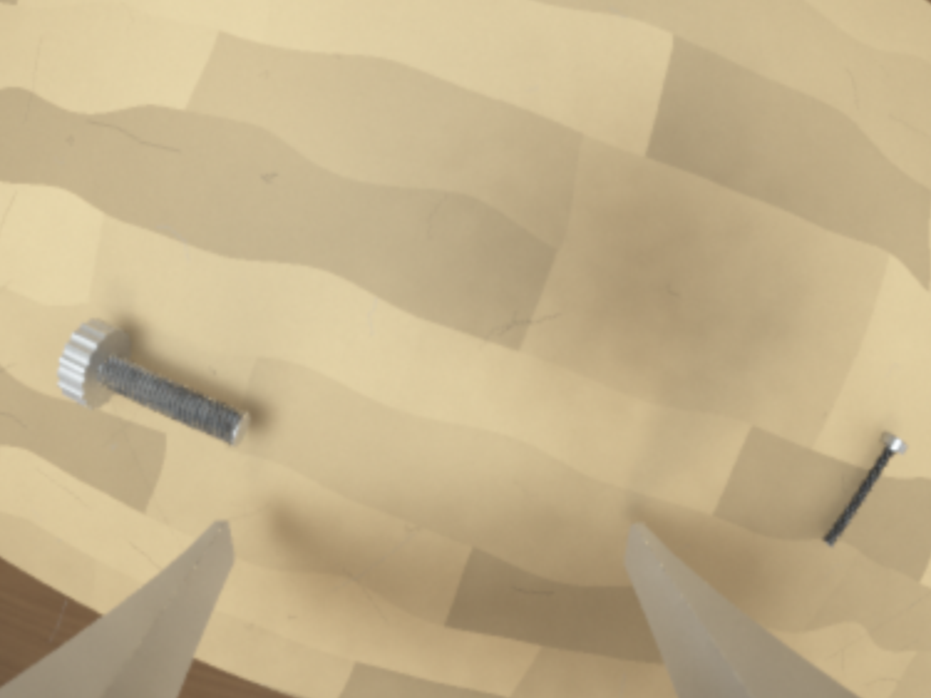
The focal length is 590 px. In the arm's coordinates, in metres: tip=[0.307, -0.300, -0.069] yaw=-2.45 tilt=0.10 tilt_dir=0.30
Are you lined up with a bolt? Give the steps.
Bolt: at (105, 371)
Going straight down, the gripper lands at: (434, 517)
Offset right in the picture ≈ -0.070 m
Offset up in the picture ≈ 0.035 m
Picture right, in the arm's axes = (cos(yaw), sin(yaw)) = (cos(-2.45), sin(-2.45)) = (-0.770, -0.638)
Picture up, in the arm's axes = (-sin(yaw), cos(yaw)) = (0.638, -0.770)
Move = offset right * picture right + offset up * picture up = -0.070 * (-0.770, -0.638) + 0.035 * (0.638, -0.770) = (0.076, 0.018) m
Target = tip + move = (0.307, -0.300) + (0.076, 0.018) = (0.383, -0.282) m
Length of the move = sqrt(0.076^2 + 0.018^2) = 0.078 m
Lined up (within 0.02 m)? 0.078 >= 0.02, so no
